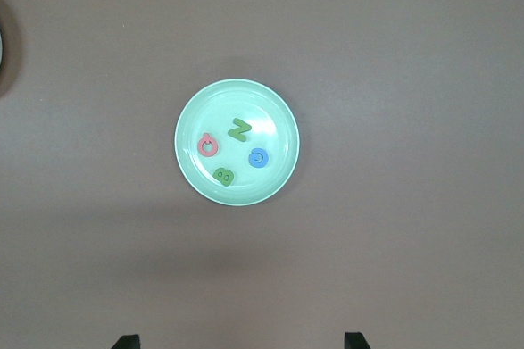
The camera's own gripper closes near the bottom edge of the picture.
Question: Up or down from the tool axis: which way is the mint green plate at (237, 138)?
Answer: Move up.

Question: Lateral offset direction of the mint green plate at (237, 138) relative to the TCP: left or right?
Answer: Looks like left.

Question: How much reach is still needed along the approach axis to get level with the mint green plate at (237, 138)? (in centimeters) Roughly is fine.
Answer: I'd say 42 centimeters.

